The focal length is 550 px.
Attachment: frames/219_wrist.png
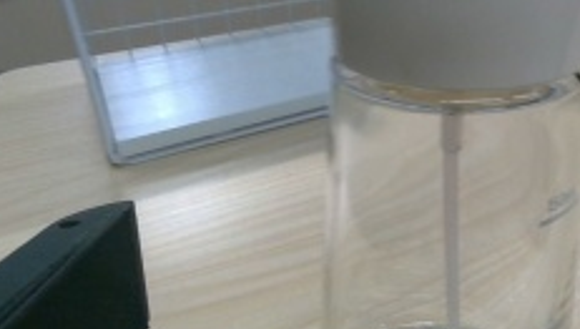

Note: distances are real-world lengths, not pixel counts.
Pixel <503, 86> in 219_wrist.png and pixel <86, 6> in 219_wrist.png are 156.8 cm apart.
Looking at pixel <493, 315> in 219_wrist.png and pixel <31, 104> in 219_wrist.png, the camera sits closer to pixel <493, 315> in 219_wrist.png.
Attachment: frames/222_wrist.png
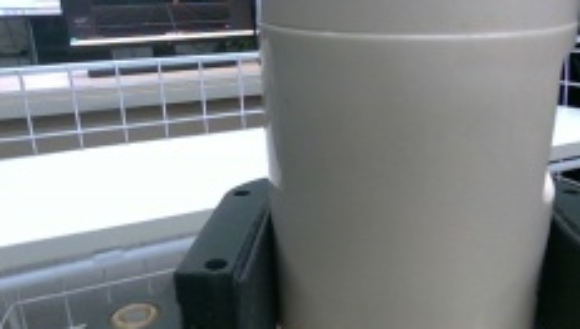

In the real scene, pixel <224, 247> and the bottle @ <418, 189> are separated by 2.9 cm, point to point.
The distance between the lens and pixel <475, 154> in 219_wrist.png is 8.6 cm.
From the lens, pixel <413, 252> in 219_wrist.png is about 9.6 cm away.
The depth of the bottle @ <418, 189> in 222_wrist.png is 6.8 cm.
